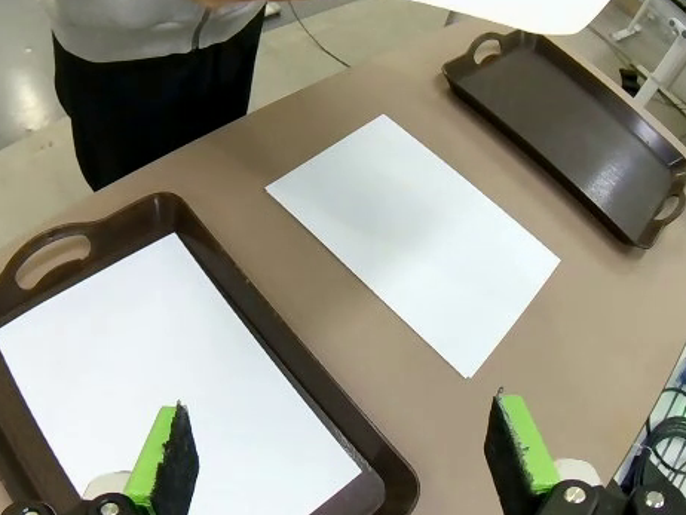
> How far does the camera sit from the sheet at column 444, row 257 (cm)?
58.6 centimetres
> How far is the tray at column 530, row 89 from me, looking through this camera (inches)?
31.0 inches
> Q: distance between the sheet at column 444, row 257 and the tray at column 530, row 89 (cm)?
38.4 centimetres
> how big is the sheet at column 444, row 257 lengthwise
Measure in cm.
29.7 centimetres
